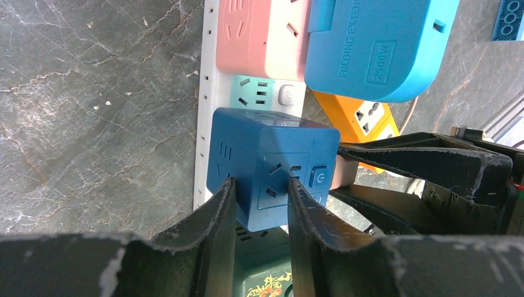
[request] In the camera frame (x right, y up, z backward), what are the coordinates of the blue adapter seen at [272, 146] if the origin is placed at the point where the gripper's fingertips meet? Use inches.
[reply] (0.2, 0.8, 0.5)
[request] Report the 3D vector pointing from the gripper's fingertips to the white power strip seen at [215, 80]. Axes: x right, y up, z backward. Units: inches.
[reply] (-1.2, 2.4, -0.8)
